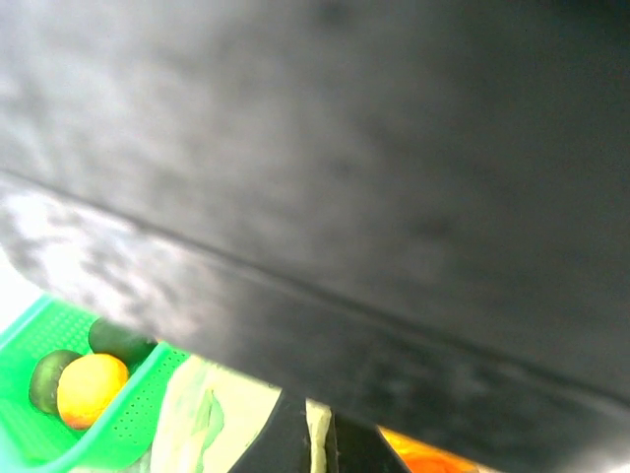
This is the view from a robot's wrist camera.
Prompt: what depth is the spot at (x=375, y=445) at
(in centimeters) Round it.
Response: ~6 cm.

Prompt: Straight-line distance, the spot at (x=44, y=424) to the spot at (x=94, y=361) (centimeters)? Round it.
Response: ~8 cm.

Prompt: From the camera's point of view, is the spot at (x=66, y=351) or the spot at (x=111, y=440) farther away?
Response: The spot at (x=66, y=351).

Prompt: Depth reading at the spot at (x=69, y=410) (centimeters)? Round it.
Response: ~40 cm.

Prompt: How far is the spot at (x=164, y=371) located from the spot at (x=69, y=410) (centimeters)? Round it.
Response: ~12 cm.

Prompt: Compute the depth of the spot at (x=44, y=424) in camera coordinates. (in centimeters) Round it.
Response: ~41 cm.

